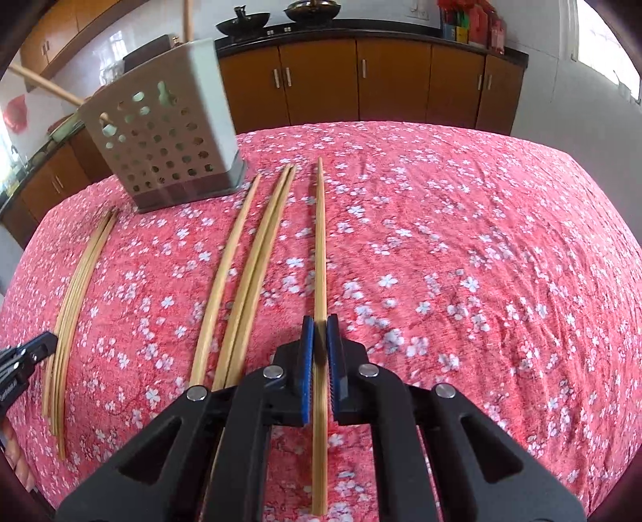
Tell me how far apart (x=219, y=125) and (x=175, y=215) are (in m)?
0.094

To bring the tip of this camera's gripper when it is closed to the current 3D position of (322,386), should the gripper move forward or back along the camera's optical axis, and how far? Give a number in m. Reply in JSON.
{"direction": "back", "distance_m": 0.021}

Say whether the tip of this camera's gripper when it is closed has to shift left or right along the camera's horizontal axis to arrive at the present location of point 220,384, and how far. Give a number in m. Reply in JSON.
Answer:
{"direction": "left", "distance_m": 0.054}

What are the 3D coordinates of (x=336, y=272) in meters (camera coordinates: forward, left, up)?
(0.153, -0.009, -0.007)

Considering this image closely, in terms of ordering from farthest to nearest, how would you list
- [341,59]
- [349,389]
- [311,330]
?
[341,59]
[311,330]
[349,389]

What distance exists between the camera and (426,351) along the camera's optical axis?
0.384 ft

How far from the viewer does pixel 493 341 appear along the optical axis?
0.112 metres

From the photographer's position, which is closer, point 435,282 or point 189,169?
point 435,282

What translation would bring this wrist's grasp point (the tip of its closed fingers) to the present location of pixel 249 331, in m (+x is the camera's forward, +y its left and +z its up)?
(0.001, 0.041, -0.003)

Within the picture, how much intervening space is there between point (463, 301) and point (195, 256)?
0.187 metres

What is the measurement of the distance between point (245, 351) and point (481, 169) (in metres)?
0.284

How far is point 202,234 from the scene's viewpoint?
0.604 ft

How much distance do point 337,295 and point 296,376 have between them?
7.0 cm

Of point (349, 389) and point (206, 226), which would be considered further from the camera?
point (206, 226)

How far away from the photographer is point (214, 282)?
15.4 centimetres

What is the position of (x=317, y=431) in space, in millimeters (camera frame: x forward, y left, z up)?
(97, 2, -80)

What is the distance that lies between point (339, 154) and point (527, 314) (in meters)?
0.223

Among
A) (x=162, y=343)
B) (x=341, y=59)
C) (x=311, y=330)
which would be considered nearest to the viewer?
(x=311, y=330)

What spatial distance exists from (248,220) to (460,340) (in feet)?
0.559

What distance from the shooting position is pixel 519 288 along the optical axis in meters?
0.131

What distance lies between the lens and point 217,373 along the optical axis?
115 millimetres

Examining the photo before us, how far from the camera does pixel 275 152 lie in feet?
0.835

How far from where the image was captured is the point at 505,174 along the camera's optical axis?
0.216m

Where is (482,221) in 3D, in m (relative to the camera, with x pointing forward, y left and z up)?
(0.172, -0.134, 0.033)

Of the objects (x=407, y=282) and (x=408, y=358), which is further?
(x=407, y=282)

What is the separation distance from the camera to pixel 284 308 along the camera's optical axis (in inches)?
5.51

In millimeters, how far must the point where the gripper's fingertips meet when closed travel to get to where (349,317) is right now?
16
